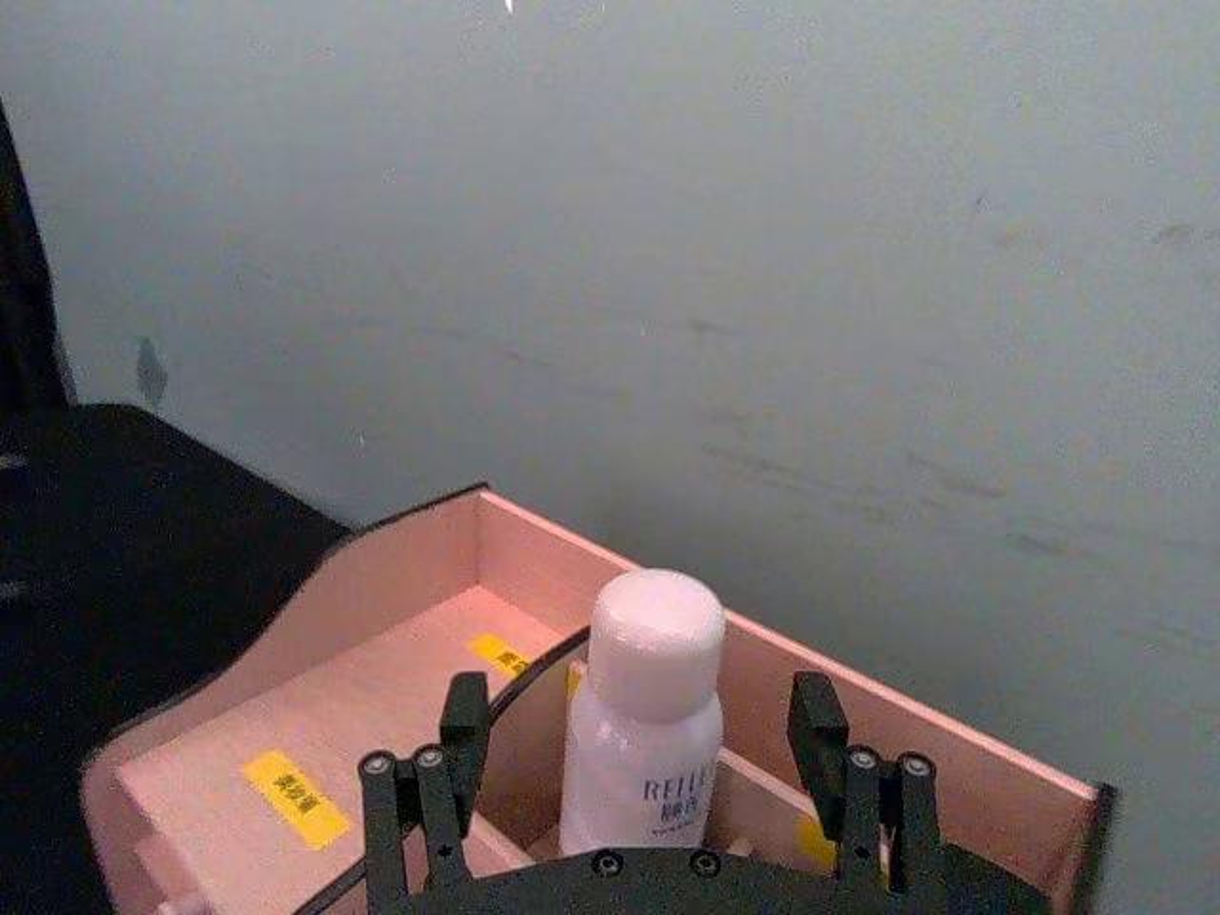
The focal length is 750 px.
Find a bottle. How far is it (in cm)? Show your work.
Pixel: (645, 723)
Edge pixels: (569, 709), (722, 719)
Size in the image = √((722 − 569)² + (719 − 709)²) = 153 px
Real size ≈ 4.2 cm
Depth = focal length × real size ÷ size in the image = 750 × 4.2 ÷ 153 = 20.6 cm
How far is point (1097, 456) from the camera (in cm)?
27.3
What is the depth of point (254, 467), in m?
0.671
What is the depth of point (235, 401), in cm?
65.7
